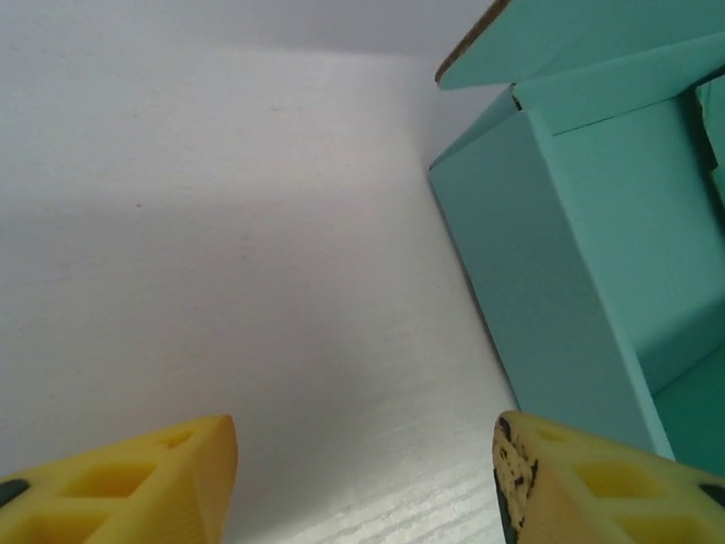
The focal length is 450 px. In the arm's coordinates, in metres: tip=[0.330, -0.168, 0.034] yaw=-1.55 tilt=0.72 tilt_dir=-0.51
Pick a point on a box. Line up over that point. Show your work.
Box: at (597, 187)
Where the gripper would land: (329, 418)
Gap right in the picture ≈ 0.103 m
Gap up in the picture ≈ 0.075 m
Picture right, in the arm's axes = (cos(yaw), sin(yaw)) = (cos(-1.55), sin(-1.55)) = (0.021, -1.000)
Picture up, in the arm's axes = (-sin(yaw), cos(yaw)) = (1.000, 0.021)
Move = gap right × picture right + gap up × picture up = 0.103 × (0.021, -1.000) + 0.075 × (1.000, 0.021) = (0.077, -0.101) m
Goal = tip + move = (0.330, -0.168) + (0.077, -0.101) = (0.407, -0.269) m
Length of the move = √(0.077² + (-0.101)²) = 0.127 m
Lined up already (within 0.02 m)? 0.127 ≥ 0.02, so no
